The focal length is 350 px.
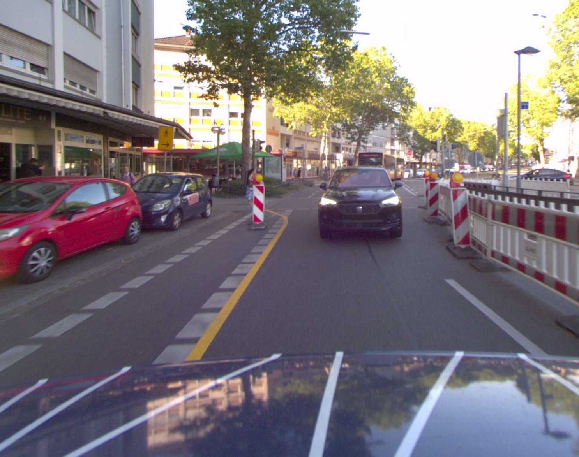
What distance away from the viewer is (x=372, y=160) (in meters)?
31.0

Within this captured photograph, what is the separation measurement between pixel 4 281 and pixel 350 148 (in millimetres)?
66283

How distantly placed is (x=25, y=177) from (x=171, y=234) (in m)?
6.64

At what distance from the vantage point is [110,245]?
7471mm

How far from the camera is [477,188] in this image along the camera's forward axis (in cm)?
1047

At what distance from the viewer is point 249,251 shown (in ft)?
25.6

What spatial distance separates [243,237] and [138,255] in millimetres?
2500

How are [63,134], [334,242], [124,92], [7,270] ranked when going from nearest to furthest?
1. [7,270]
2. [334,242]
3. [63,134]
4. [124,92]

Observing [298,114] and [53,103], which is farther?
[298,114]

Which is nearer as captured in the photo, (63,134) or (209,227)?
(209,227)

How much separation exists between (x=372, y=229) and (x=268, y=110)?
36.2m

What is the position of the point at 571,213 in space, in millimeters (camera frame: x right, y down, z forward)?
(5546, -243, 6263)

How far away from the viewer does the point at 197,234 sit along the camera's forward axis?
405 inches

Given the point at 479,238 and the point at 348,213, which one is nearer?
the point at 479,238

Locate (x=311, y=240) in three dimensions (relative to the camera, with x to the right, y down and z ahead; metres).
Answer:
(0.60, 0.26, 8.62)

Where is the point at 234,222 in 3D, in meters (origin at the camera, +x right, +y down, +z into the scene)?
(-1.67, -0.24, 12.00)

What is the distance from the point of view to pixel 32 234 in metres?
5.64

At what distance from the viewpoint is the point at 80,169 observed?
17.4 metres

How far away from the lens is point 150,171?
4372 centimetres

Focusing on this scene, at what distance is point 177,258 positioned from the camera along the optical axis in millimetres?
7584

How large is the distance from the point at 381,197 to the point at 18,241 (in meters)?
6.12

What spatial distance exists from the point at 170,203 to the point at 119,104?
33.6 ft

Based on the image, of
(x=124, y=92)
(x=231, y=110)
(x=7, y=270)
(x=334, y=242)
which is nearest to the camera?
(x=7, y=270)
